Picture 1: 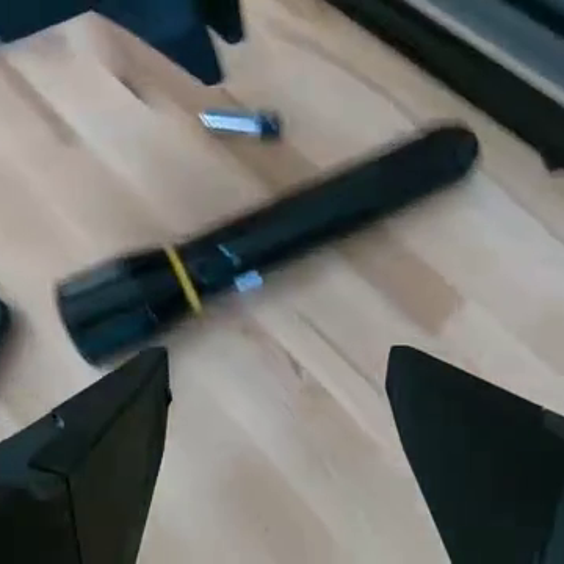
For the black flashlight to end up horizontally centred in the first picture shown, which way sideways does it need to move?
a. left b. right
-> b.
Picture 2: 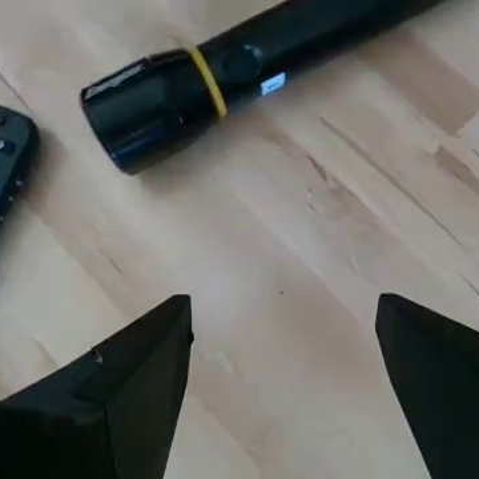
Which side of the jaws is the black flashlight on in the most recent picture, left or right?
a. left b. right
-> a.
